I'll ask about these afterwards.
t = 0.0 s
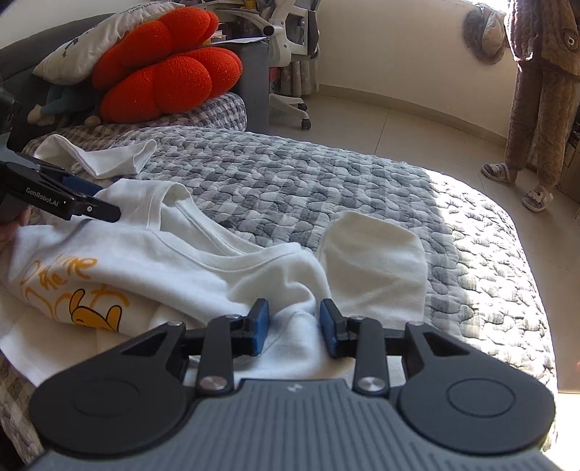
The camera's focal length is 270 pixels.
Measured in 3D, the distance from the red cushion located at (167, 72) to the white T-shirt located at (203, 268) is 19.1 inches.
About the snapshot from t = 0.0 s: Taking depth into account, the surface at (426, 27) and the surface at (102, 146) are 83.6 inches apart.
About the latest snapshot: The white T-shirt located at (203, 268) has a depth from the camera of 6.5 inches.
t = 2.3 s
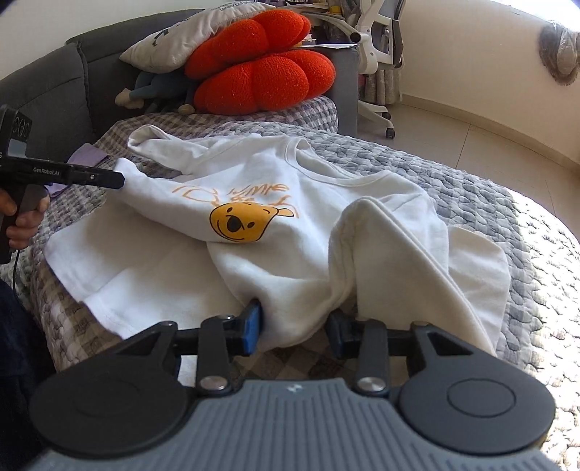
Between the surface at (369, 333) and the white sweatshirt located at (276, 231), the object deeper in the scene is the white sweatshirt located at (276, 231).
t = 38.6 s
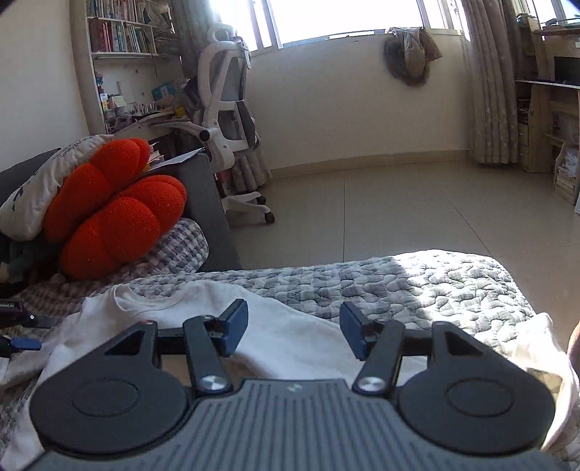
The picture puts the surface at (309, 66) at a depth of 68.3 inches.
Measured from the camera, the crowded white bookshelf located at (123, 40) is 41.9 inches away.
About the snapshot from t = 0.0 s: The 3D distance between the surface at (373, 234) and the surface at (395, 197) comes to 3.7 inches.
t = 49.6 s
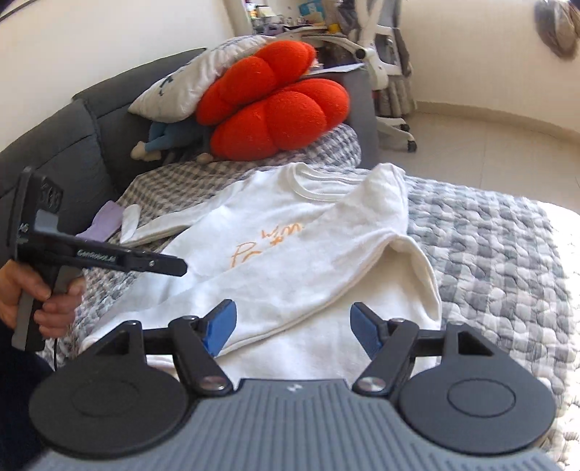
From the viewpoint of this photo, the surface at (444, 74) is 58.6 inches away.
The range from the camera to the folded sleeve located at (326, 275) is 9.7 inches.
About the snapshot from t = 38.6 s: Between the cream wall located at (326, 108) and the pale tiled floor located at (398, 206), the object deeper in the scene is the cream wall.
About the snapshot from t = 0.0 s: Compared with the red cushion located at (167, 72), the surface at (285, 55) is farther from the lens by 23.8 inches.
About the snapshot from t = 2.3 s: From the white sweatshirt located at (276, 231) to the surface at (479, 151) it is 65.4 inches.
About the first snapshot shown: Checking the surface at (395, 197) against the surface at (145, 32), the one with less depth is the surface at (395, 197).
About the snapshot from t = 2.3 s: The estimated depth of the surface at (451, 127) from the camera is 59.3 inches.
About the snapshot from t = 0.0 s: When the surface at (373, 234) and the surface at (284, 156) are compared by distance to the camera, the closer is the surface at (373, 234).
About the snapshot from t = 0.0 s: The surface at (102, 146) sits 15.8 inches from the camera.
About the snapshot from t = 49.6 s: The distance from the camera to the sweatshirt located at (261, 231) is 13.6 inches.
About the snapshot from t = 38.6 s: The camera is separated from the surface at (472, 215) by 43.9 inches.
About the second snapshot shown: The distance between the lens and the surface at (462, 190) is 11.2 inches.
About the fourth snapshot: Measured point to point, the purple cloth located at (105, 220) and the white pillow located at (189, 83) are 16.1 inches apart.
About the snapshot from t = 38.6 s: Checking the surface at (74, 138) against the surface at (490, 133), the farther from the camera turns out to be the surface at (490, 133).
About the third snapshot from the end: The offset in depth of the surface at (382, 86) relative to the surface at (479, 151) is 14.8 inches.
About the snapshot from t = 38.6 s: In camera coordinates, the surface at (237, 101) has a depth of 48.2 inches.
